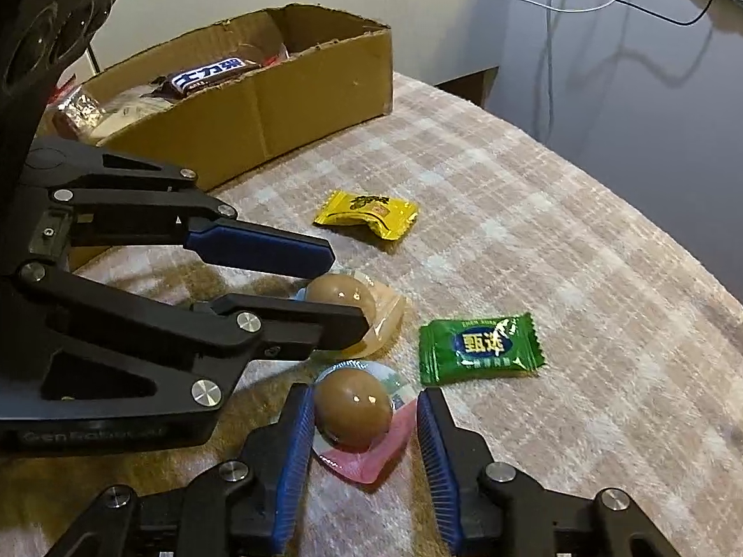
### How much distance lies between the green candy packet at (477, 348) and the cardboard box at (257, 106), point to point? Give it in centimetres.
around 16.5 centimeters

### I'm curious how wide the green candy packet at (477, 348) is. Give it in centimetres.
around 2.3 centimeters

### Depth of the pink wrapper at (352, 408) from the viewer? Give it in centimetres.
around 11.8 centimeters

### In this picture, how far from the camera is the chocolate bar at (211, 74)? Give it in centimetres.
around 18.6 centimeters

